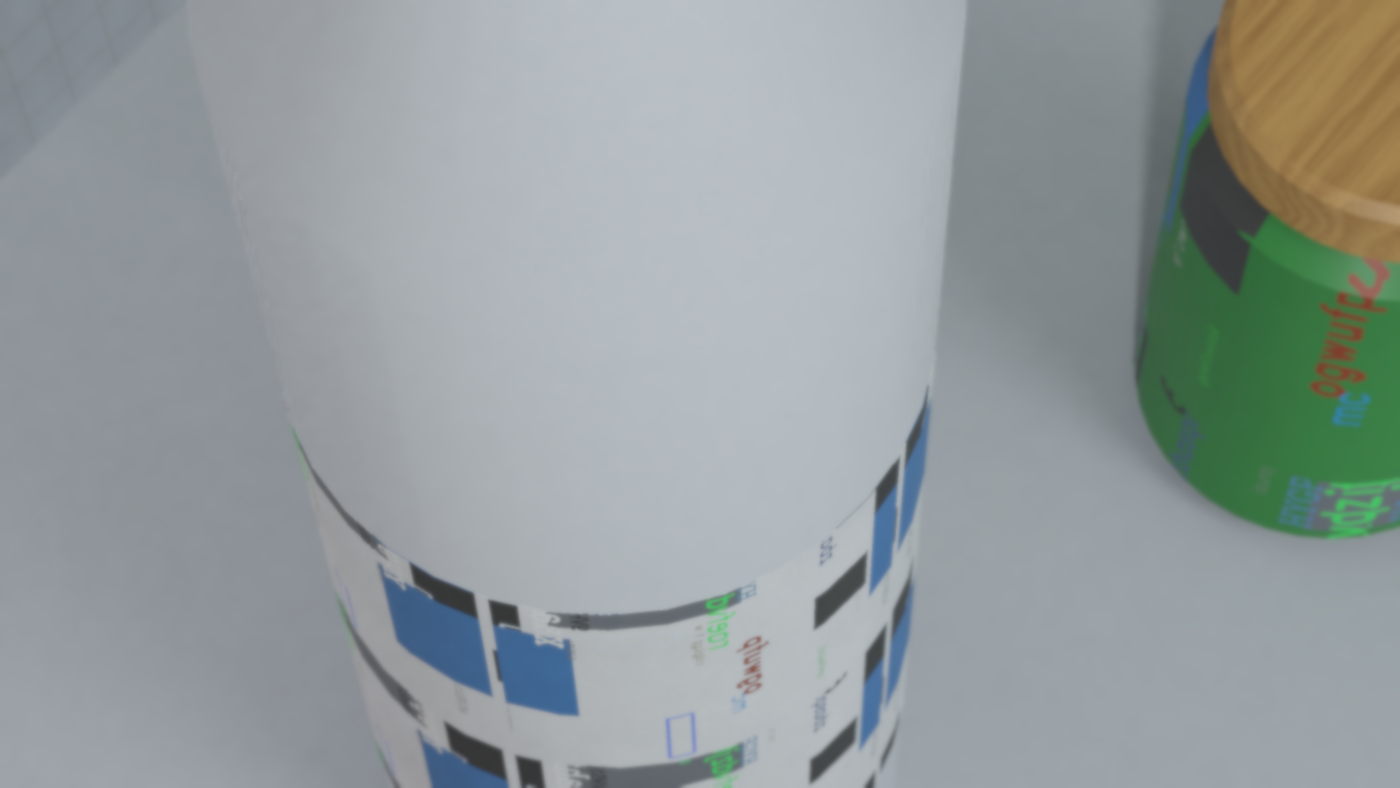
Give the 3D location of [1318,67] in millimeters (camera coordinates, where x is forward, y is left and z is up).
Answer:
(512, -95, 50)

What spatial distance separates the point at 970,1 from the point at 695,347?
0.302m

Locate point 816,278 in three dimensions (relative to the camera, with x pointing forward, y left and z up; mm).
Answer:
(364, -13, 13)

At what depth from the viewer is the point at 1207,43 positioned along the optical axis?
53.7 centimetres

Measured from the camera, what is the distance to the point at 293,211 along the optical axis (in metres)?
0.358

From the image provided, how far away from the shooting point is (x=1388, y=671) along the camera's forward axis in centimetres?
58.2

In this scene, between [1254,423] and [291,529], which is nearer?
[1254,423]

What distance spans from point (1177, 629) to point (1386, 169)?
0.115 metres

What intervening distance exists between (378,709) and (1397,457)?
7.17 inches

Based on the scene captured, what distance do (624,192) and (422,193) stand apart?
0.021m

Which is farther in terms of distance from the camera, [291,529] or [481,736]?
[291,529]

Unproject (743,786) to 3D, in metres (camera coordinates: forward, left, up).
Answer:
(0.481, -0.006, -0.057)

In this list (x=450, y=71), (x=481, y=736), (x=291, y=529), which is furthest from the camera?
(x=291, y=529)

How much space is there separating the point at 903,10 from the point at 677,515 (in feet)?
0.242

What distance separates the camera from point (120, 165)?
637 millimetres

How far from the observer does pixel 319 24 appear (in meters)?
0.345

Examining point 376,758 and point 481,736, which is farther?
point 376,758

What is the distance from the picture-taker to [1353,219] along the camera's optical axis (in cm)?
50.2

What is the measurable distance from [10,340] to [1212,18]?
24.0cm

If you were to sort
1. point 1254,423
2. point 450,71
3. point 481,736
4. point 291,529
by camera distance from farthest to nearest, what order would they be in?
point 291,529 → point 1254,423 → point 481,736 → point 450,71

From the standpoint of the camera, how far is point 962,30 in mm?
368

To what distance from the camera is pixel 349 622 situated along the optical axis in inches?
18.88

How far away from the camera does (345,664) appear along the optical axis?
1.924 feet
